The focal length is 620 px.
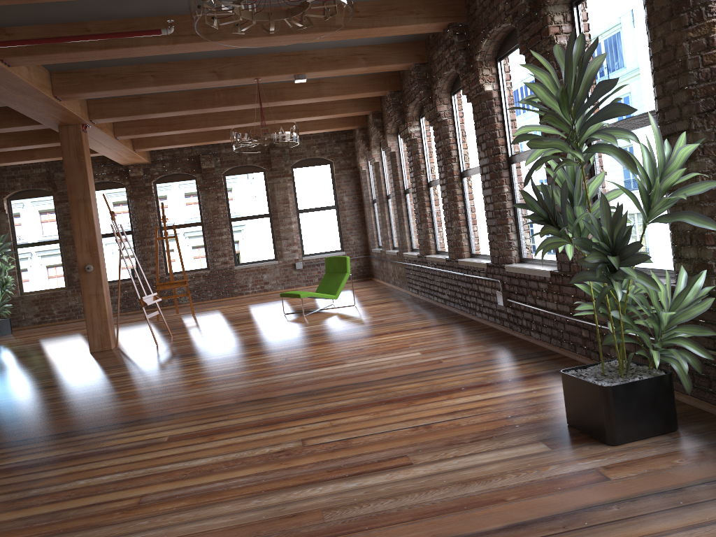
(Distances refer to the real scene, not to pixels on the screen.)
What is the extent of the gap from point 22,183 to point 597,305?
12662 millimetres

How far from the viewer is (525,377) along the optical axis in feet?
14.9

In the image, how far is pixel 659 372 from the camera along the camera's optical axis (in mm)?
3285

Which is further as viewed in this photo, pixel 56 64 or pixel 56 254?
pixel 56 254

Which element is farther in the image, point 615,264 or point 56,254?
point 56,254

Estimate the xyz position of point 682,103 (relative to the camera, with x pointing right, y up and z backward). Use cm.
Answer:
(175, 73, -334)

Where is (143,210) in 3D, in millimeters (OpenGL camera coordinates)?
(-4535, 615, -13107)

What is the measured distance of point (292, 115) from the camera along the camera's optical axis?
10.2 m

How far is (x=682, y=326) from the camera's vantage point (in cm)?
314

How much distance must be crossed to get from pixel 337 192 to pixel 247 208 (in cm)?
201

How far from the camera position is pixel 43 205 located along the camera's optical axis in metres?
13.0

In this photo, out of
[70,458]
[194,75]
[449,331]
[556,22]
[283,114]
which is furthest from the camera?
[283,114]

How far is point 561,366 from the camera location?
4.73 meters

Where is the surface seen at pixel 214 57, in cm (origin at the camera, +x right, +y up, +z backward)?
(-166, 211, -716)

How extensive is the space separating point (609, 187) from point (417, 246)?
5749 mm

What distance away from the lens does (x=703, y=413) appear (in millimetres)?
3406

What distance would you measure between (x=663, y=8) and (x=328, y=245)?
10860 mm

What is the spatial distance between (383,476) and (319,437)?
2.61ft

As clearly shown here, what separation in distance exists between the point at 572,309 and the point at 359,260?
9144 millimetres

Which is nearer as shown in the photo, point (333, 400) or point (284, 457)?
point (284, 457)

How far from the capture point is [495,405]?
13.1 ft

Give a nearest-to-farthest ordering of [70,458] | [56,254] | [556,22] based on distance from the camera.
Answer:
[70,458] → [556,22] → [56,254]

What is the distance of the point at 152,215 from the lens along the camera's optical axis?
13.2m
